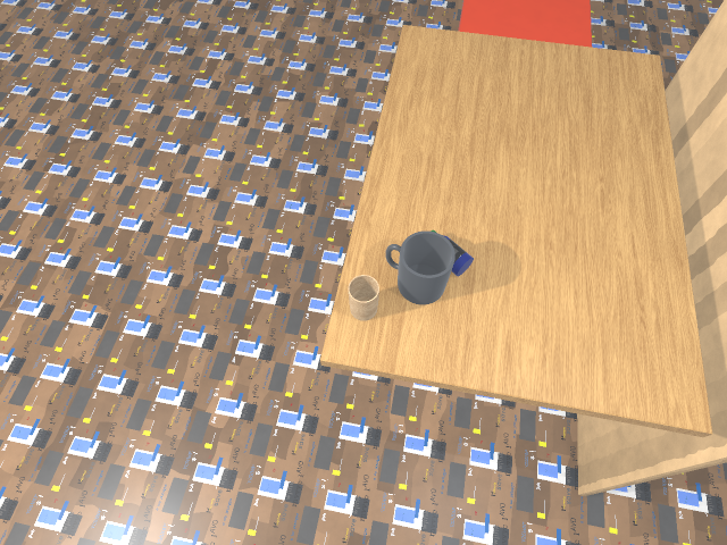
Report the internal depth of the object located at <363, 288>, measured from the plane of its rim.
75 mm
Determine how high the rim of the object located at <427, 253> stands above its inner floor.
101 mm
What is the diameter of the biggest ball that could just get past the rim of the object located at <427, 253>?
80 mm
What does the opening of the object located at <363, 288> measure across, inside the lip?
47 mm
